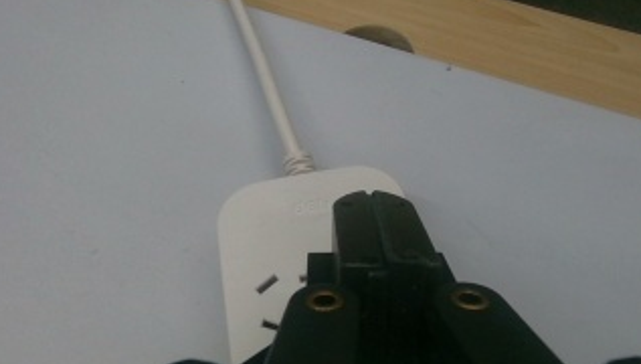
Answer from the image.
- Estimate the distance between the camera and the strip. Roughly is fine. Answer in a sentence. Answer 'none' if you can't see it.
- It's about 15 centimetres away.
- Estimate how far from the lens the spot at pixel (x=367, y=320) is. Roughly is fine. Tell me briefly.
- 8 centimetres.
